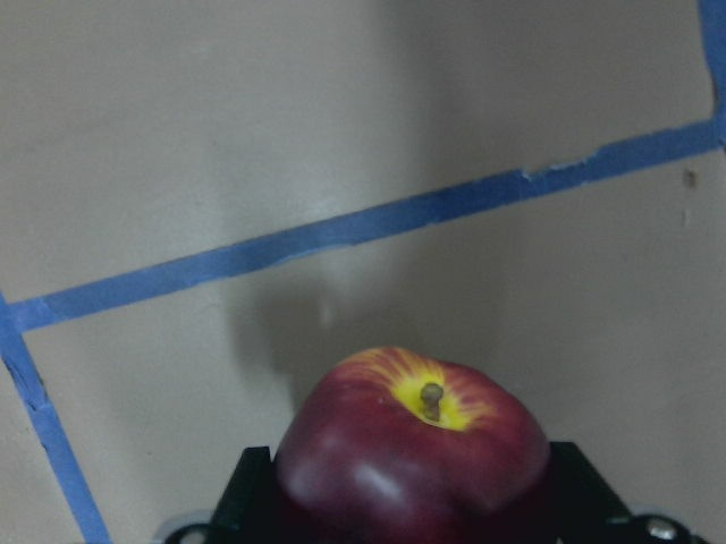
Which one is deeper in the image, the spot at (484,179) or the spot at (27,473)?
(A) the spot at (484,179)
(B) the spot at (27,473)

B

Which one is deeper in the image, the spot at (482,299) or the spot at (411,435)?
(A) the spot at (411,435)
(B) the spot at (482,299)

B

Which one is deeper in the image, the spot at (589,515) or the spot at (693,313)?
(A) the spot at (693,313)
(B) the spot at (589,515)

A

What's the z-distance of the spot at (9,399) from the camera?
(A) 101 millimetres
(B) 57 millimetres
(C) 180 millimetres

C

